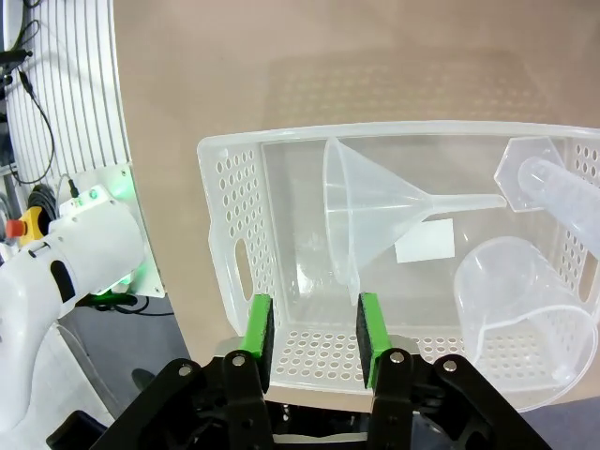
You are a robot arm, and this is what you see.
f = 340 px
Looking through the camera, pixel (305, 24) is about 23.0 cm away.
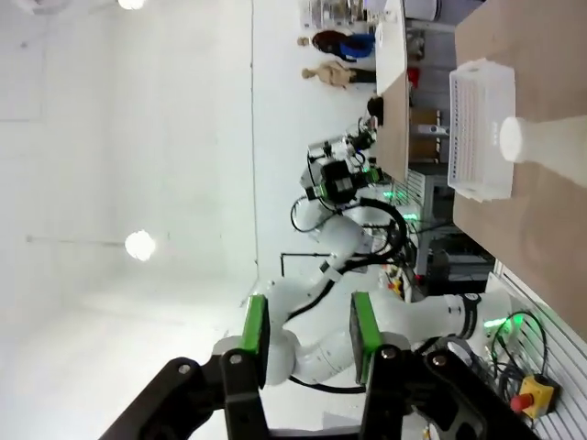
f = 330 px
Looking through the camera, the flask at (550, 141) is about 42.1 cm away.
